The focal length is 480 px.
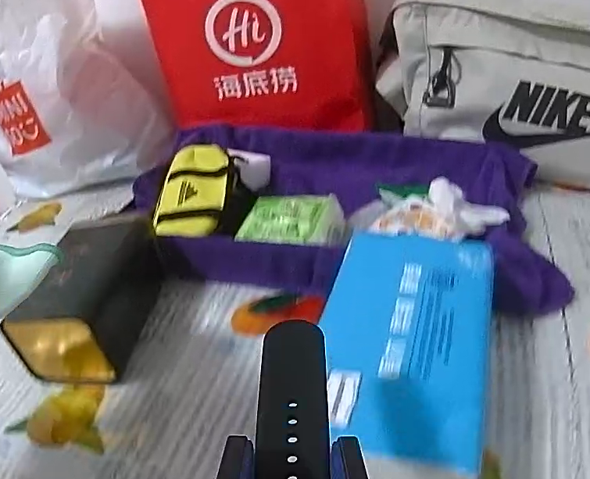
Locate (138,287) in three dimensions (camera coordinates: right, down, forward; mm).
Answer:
(-114, 33, 337)

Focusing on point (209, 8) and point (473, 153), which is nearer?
point (473, 153)

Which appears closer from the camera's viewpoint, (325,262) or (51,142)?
(325,262)

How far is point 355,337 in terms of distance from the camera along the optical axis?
22.3 cm

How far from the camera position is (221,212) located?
1.306 ft

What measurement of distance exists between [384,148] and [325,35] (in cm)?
13.6

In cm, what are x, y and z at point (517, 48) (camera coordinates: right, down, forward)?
(21.3, -19.5, 41.0)

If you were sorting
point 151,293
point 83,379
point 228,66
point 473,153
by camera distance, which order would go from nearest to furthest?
point 83,379
point 151,293
point 473,153
point 228,66

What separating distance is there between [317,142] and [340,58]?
96 mm

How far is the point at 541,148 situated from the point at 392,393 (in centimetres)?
34.0

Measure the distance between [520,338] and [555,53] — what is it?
29.9cm

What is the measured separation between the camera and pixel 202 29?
1.634ft

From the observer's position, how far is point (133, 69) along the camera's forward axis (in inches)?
25.05

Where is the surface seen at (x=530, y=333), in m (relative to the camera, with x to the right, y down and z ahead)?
(0.152, 0.055, 0.281)

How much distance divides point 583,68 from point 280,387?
0.440 m

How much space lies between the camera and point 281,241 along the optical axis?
34.2cm

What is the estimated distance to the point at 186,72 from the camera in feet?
1.756

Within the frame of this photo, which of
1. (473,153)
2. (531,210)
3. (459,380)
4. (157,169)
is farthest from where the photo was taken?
(157,169)

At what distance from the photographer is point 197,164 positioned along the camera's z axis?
43.9cm

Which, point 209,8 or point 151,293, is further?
point 209,8

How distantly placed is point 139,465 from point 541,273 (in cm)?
28.3

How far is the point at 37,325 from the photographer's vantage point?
274 millimetres

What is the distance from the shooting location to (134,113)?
0.556m
